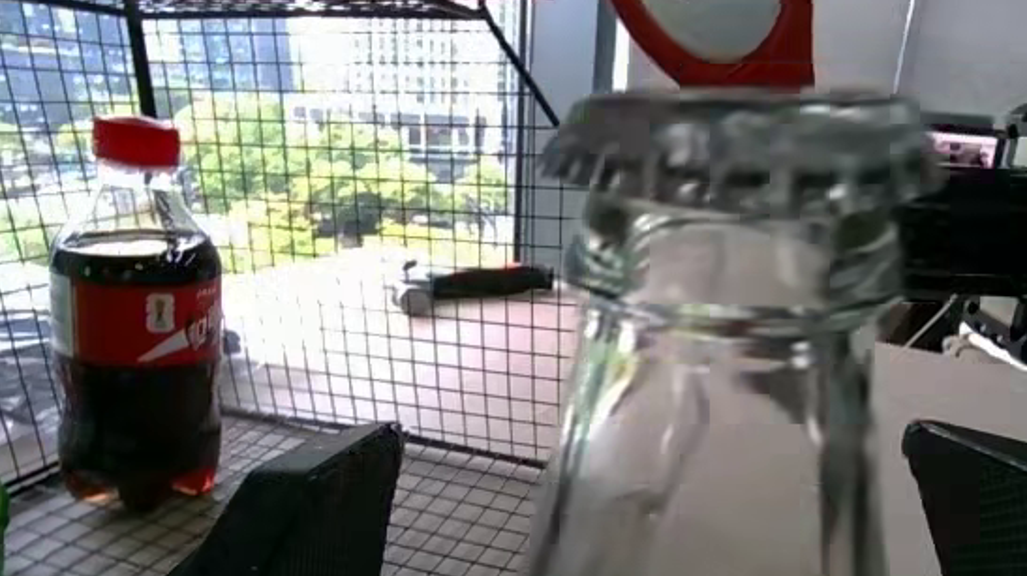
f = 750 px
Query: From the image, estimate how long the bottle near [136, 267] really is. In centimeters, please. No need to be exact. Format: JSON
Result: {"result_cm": 16}
